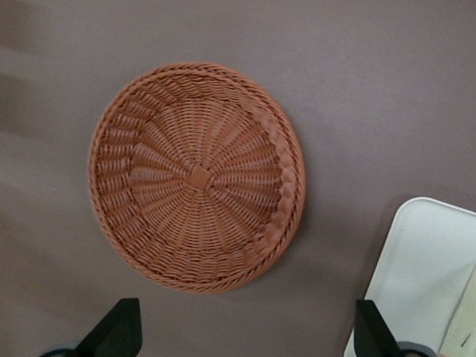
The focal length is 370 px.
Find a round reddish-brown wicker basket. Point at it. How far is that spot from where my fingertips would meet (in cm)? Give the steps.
Where the fingertips would meet: pixel (250, 304), depth ≈ 16.3 cm
Round reddish-brown wicker basket: pixel (196, 168), depth ≈ 50.0 cm
Forward = object depth - fingertip depth = 50.0 - 16.3 = 33.7 cm
Right of the fingertips ≈ -9.9 cm
Down from the fingertips ≈ -7.9 cm
Straight-line distance = √(forward² + right² + down²) = √(33.7² + (-9.9)² + (-7.9)²) = 36.0 cm
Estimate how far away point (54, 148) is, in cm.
55.3
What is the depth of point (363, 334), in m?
0.131
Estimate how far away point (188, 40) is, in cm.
49.7
